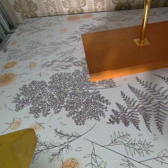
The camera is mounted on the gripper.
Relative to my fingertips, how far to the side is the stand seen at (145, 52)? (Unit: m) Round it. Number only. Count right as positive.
0.07
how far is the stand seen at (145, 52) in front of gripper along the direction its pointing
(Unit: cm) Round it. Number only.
16
